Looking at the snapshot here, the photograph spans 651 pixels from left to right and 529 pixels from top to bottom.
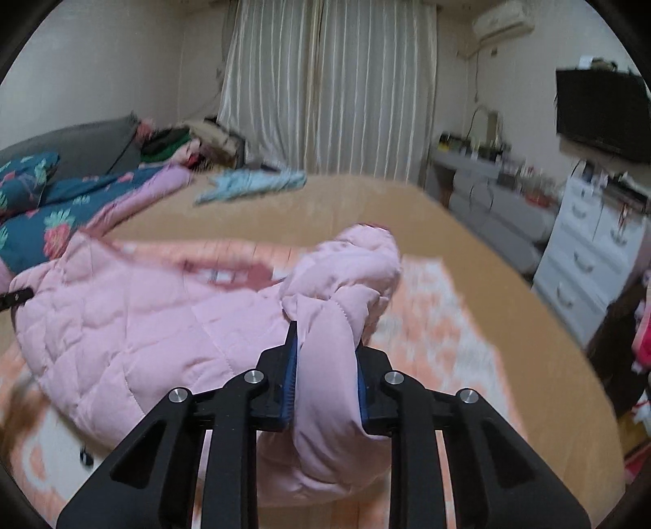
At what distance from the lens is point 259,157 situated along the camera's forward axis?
2.40 meters

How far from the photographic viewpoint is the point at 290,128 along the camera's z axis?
2.27 meters

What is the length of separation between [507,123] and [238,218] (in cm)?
228.8

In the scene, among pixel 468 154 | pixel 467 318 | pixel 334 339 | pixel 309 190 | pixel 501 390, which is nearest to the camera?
pixel 334 339

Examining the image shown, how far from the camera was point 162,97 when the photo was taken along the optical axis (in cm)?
183.8

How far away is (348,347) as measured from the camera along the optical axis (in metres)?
0.09

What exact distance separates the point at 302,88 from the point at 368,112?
717 millimetres

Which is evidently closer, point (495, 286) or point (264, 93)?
point (495, 286)

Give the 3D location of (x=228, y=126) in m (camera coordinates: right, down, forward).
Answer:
(-0.997, -1.460, 2.170)

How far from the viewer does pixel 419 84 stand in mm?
1950

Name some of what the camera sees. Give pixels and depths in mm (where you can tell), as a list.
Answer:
- pink quilted jacket [134, 322]
- orange blanket [431, 326]: 374 mm

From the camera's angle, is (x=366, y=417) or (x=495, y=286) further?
(x=495, y=286)

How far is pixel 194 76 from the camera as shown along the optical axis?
1.97 meters

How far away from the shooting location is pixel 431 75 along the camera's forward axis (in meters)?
1.87

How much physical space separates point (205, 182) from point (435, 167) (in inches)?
90.08

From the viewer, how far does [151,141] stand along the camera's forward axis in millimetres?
1551

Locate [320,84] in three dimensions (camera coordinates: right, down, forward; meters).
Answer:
(-0.035, -1.835, 2.031)

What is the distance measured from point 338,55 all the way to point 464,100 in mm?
1474
